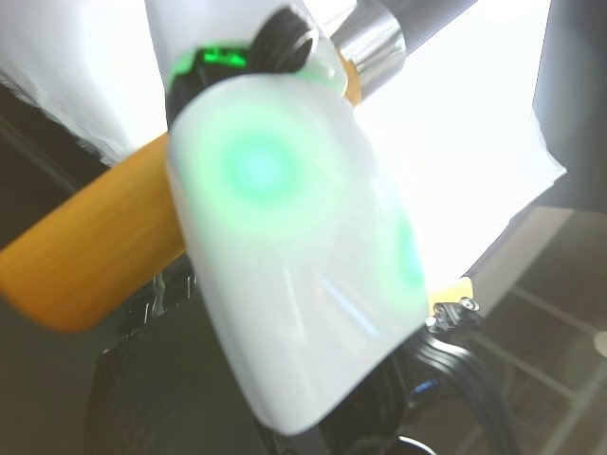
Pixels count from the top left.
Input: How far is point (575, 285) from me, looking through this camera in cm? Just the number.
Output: 189
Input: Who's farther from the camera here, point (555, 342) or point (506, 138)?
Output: point (555, 342)
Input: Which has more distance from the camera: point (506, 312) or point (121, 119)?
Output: point (506, 312)
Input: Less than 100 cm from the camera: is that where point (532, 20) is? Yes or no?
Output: Yes
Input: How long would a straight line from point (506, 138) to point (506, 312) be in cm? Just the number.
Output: 182
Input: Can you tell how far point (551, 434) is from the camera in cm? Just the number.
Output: 169
